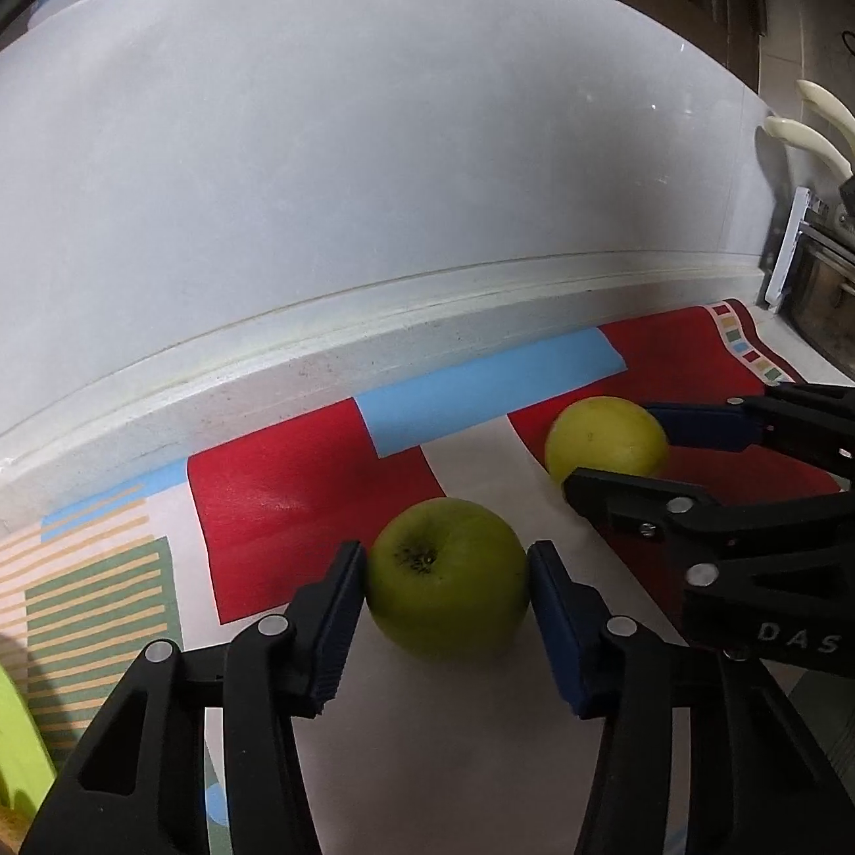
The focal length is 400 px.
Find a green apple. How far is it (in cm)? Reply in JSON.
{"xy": [445, 568], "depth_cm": 10.0}
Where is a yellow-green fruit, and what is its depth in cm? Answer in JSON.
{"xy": [613, 435], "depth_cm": 13.5}
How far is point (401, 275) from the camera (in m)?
0.187
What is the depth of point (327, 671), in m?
0.073
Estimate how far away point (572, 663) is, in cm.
7.1
